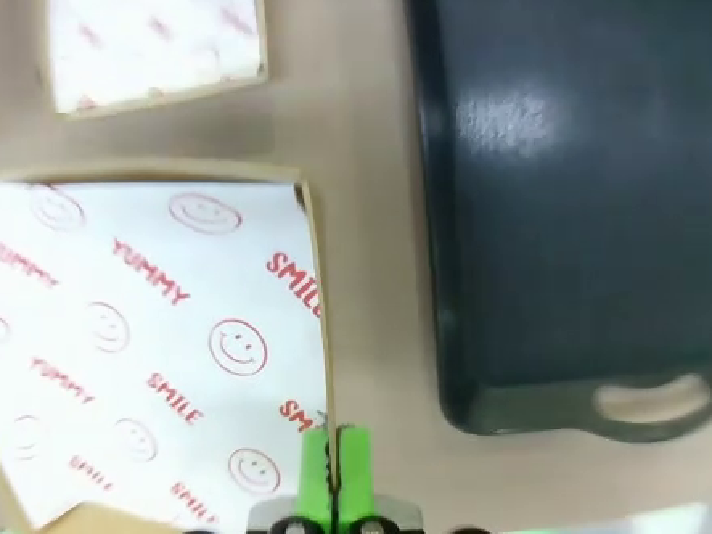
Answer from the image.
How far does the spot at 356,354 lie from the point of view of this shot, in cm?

35.3 centimeters, roughly.

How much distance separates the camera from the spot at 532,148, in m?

Approximately 0.311 meters.

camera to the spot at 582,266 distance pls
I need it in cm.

It's 32.9 centimeters away.

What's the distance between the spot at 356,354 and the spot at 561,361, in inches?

5.1 inches or so.

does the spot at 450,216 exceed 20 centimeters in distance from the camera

yes

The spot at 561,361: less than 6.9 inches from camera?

no

